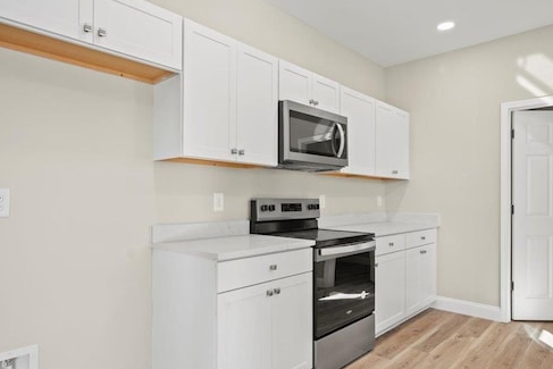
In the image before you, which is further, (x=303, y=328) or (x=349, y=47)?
(x=349, y=47)

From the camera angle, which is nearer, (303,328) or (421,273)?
(303,328)

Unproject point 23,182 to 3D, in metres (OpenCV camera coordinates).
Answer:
(-1.19, -0.01, 1.77)

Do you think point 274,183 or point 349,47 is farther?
point 349,47

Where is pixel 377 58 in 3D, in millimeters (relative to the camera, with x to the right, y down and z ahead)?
(1129, -1399, 4208)

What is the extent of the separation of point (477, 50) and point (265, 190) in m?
2.70

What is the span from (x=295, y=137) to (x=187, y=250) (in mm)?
1146

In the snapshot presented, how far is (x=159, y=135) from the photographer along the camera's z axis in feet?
7.26

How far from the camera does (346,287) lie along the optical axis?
255 centimetres

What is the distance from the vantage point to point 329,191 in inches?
140

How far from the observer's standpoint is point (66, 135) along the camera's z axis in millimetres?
1914

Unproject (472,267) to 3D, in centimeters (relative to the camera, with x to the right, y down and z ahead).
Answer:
(201, 85, 373)

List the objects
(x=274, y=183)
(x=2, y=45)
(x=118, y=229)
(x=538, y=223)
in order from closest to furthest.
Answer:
(x=2, y=45) < (x=118, y=229) < (x=274, y=183) < (x=538, y=223)

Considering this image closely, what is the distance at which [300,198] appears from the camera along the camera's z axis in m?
3.16

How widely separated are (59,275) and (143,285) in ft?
1.50

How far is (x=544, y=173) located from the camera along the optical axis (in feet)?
11.6

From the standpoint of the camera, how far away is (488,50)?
3.75 m

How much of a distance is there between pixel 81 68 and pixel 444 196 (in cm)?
352

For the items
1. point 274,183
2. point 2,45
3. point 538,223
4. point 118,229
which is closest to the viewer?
point 2,45

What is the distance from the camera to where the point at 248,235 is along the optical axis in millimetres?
2618

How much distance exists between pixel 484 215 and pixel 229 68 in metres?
2.92

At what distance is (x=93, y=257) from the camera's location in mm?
1978

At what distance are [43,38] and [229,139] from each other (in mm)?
1017
